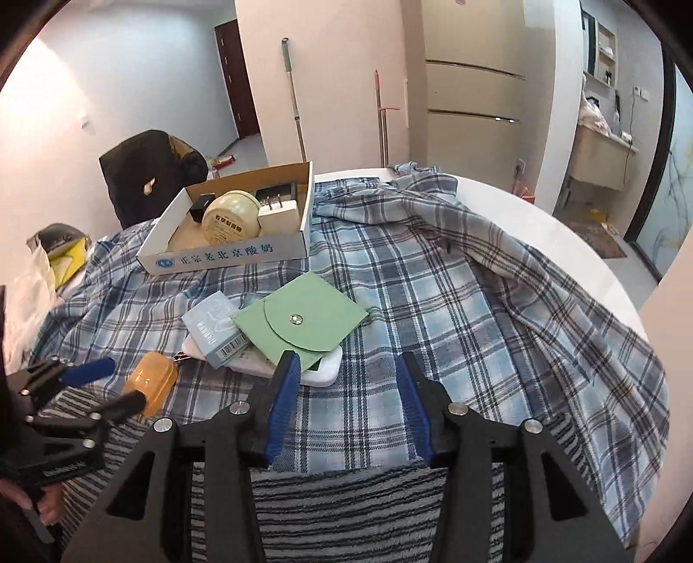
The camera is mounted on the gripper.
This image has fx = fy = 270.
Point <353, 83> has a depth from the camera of one hundred twenty-two centimetres.
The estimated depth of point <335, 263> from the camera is twenty-eight centimetres.
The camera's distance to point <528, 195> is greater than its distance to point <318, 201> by ninety centimetres.
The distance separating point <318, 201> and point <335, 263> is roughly fourteen centimetres.
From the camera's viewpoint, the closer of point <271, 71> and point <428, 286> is point <428, 286>.
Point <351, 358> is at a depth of twenty-one centimetres.
